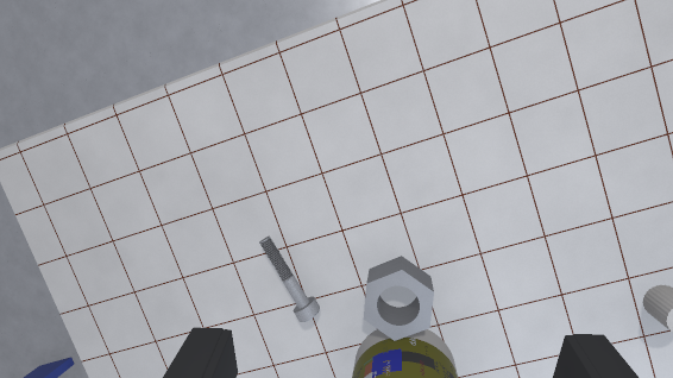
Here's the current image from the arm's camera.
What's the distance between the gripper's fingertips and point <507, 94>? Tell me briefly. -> The fingertips are 162 mm from point <507, 94>.
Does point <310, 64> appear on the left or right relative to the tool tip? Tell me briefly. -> It's left for point <310, 64>.
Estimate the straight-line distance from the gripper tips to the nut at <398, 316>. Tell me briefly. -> I'd put it at 137 mm.
